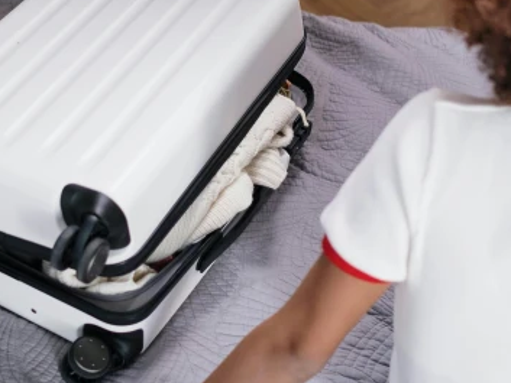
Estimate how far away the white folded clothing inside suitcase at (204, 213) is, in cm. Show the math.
Edge pixels: (65, 286), (305, 113)
Physical span ≈ 32.6 cm
Apparent span = √((305 − 65)² + (286 − 113)²) = 296 px
Focal length ≈ 1070 px
Distance = focal length × physical span / apparent span = 1070 × 32.6 / 296 = 117.8 cm
